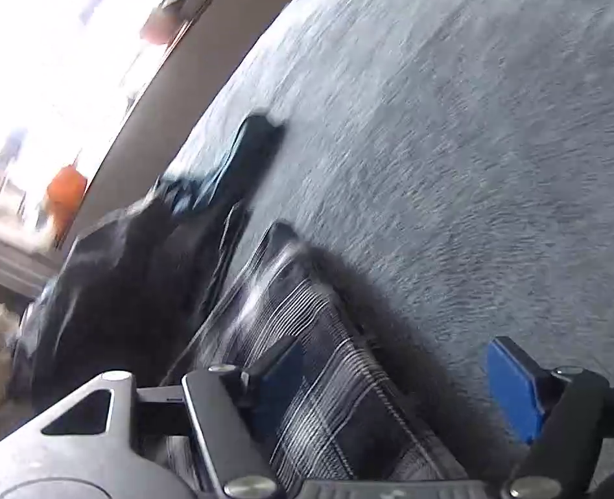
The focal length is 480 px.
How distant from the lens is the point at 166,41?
5.250 ft

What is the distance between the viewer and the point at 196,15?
54.57 inches

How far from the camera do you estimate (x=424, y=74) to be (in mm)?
311

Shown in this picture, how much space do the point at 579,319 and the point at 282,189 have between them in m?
0.304

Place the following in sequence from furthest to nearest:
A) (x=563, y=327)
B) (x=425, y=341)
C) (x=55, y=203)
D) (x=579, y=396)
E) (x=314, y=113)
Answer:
(x=55, y=203)
(x=314, y=113)
(x=425, y=341)
(x=563, y=327)
(x=579, y=396)

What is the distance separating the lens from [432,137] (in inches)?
10.70

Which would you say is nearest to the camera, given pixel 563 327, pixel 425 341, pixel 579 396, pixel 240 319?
pixel 579 396

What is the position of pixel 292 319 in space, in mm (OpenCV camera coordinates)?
(-7, 35, 239)

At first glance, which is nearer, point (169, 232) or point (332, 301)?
point (332, 301)

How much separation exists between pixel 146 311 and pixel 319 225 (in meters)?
0.236

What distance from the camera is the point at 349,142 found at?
0.356 metres

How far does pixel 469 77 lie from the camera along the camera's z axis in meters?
0.268

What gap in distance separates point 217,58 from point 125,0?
30.71 inches

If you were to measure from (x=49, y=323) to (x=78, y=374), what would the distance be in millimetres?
62

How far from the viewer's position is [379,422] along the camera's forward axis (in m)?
0.170

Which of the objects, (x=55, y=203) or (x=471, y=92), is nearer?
(x=471, y=92)

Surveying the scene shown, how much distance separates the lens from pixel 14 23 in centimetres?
173.5

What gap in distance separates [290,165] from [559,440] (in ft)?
1.275

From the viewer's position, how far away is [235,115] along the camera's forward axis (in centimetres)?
72.1

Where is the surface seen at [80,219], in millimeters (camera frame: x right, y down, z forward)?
(-857, -104, 1676)

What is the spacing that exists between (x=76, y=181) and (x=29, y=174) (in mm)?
603

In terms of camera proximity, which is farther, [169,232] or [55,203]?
[55,203]

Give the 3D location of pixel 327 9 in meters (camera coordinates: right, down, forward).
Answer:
(0.019, -0.326, 0.604)
